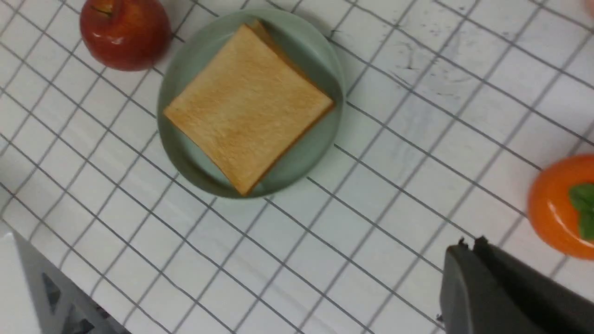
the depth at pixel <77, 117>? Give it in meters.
0.463

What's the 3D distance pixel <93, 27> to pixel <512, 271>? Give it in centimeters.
41.2

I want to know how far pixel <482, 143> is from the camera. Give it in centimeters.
36.9

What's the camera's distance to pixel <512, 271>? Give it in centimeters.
9.4

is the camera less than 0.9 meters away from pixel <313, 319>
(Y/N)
Y.

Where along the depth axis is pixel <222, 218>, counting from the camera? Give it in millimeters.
413

